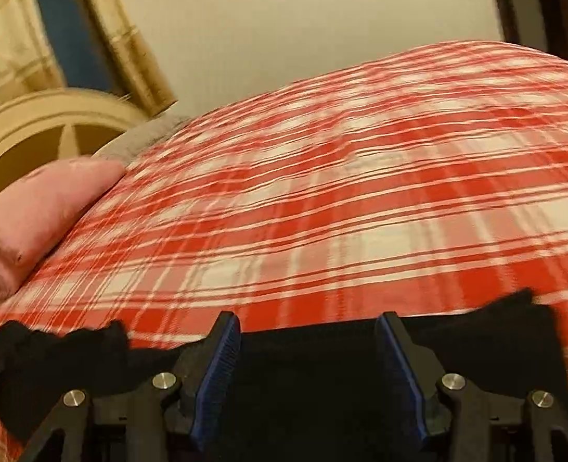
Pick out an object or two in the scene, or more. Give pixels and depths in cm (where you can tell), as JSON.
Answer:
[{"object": "folded pink blanket", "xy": [31, 221], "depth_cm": 60.6}, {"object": "black pants", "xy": [318, 393], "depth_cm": 17.1}, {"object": "curtained window", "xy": [57, 8]}]

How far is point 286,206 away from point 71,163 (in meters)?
0.828

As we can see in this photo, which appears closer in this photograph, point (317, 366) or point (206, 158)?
point (317, 366)

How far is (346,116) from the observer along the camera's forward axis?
600mm

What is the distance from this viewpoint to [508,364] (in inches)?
5.05

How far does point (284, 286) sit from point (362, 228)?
9.0 centimetres

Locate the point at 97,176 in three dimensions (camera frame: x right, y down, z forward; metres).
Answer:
(-0.585, -0.169, 0.869)

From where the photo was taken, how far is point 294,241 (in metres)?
0.324

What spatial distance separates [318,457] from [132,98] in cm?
206.1

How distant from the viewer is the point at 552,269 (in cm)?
16.4

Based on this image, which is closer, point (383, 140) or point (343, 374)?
point (343, 374)

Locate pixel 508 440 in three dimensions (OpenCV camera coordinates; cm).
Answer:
(5.8, 5.5, 5.4)

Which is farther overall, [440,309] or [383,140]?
[383,140]

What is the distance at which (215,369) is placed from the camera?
0.088 m

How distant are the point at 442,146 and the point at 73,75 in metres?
1.863

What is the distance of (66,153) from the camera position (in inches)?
47.44

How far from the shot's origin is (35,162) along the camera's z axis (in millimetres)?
1041

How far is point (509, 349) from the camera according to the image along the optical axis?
0.134 metres
